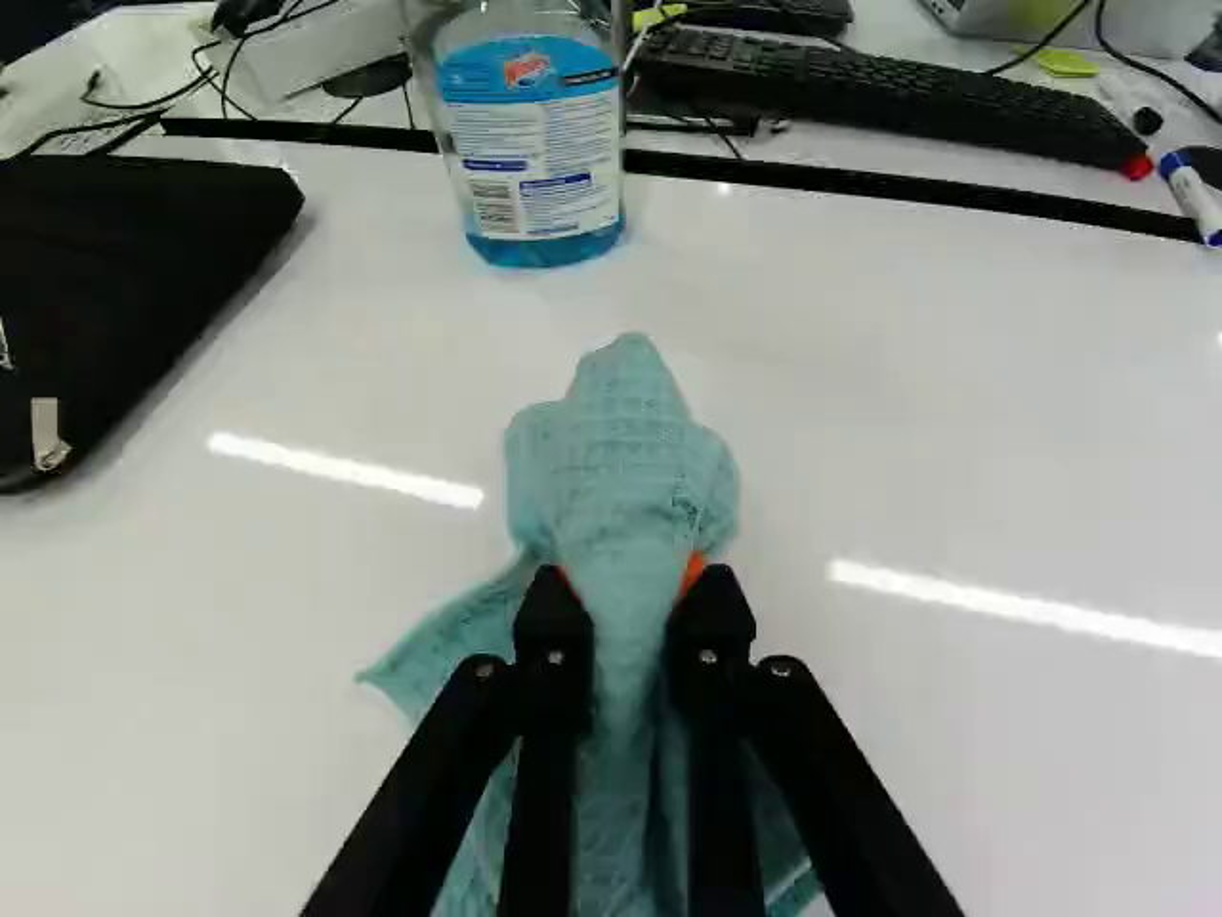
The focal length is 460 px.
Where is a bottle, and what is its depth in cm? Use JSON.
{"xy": [520, 75], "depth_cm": 22.5}
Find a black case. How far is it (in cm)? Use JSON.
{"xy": [125, 253], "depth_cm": 26.5}
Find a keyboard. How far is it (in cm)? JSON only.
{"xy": [690, 65], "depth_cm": 39.2}
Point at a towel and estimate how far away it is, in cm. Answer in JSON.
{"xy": [621, 488], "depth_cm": 15.5}
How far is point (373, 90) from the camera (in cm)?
44.5
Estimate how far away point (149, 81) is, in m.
0.49
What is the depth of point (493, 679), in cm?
12.0
